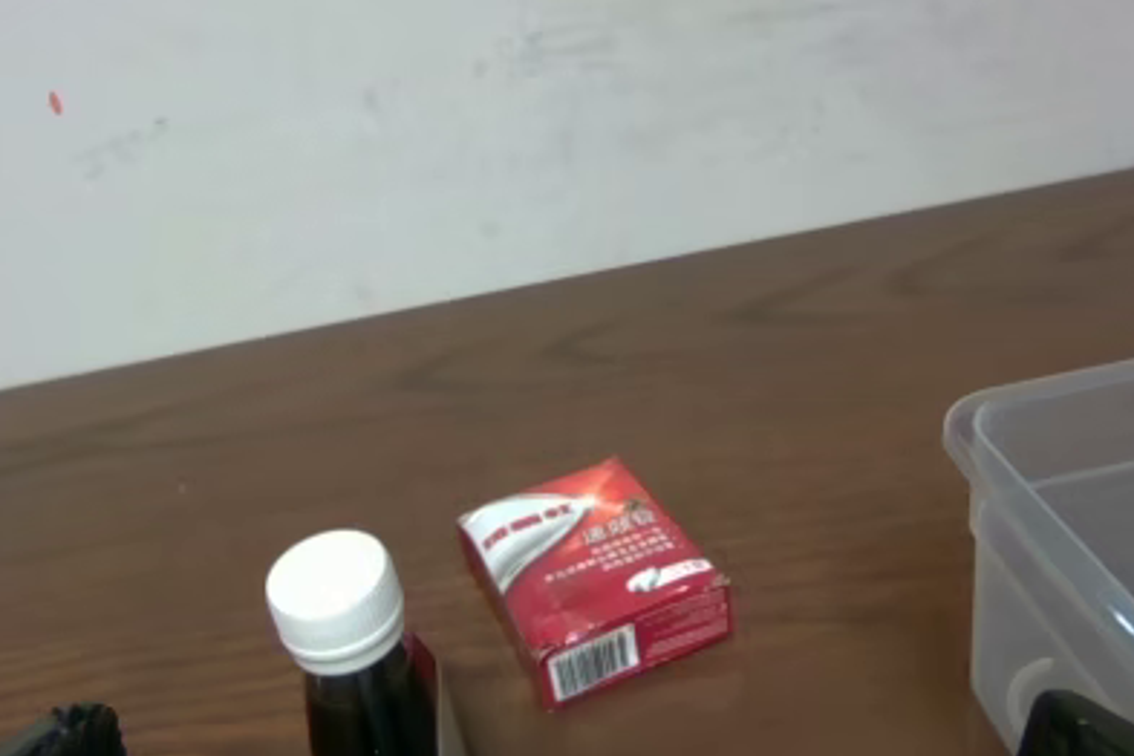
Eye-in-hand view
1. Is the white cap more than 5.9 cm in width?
No
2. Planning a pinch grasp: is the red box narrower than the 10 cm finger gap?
Yes
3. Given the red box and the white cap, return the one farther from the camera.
red box
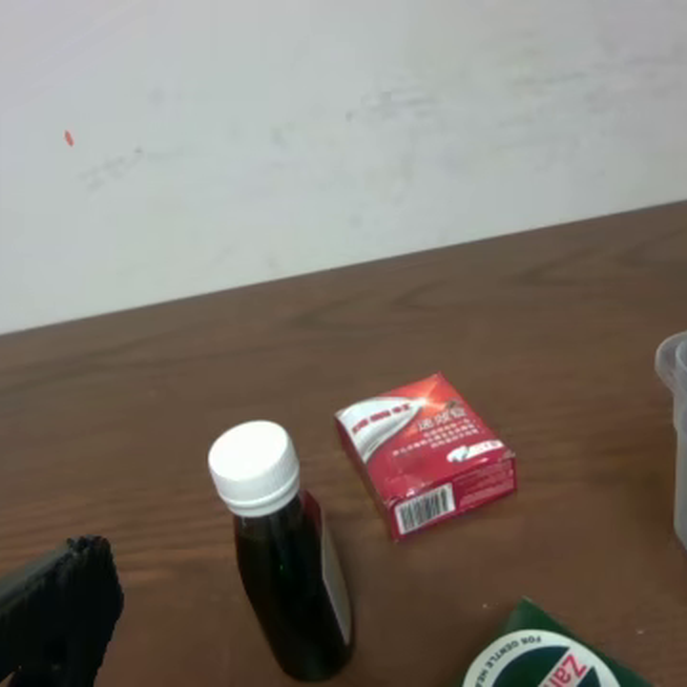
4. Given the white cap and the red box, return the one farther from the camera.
red box
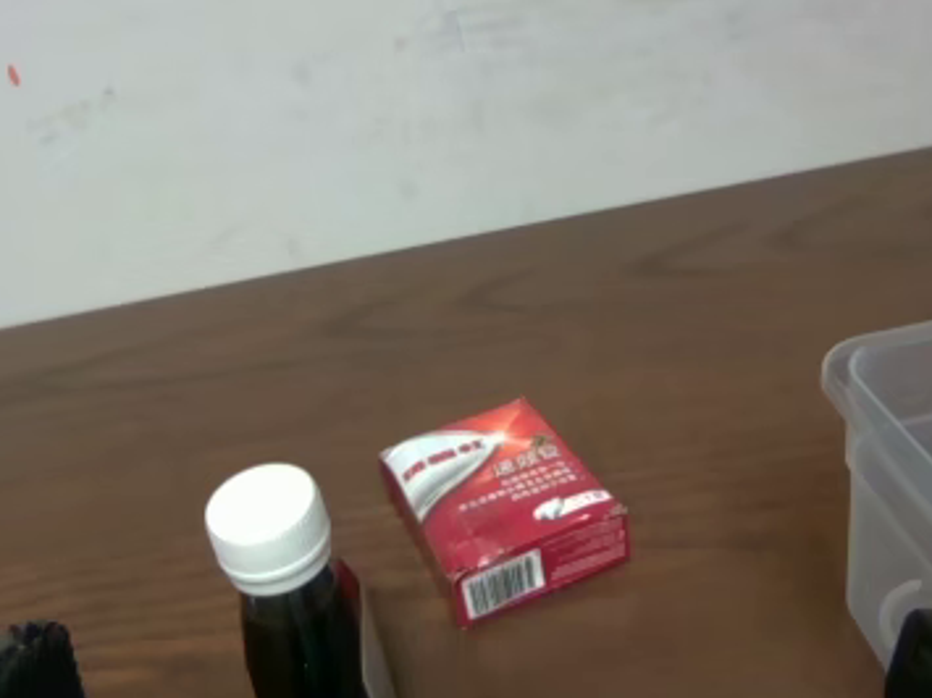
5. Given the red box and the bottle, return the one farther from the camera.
red box
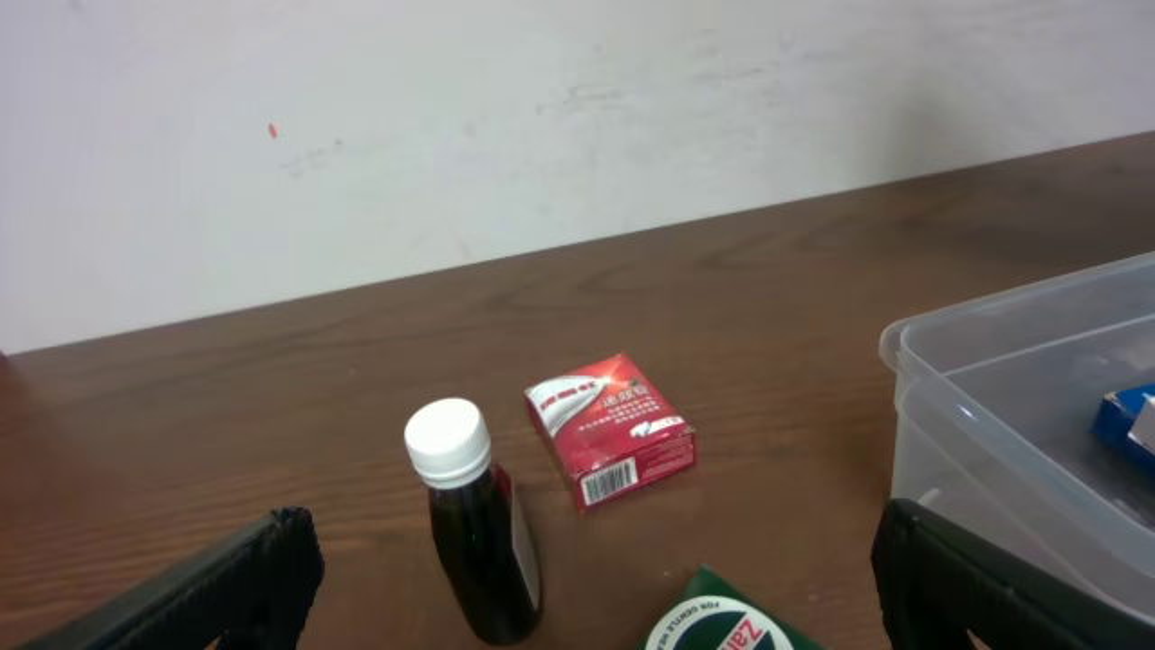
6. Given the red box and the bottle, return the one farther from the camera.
red box
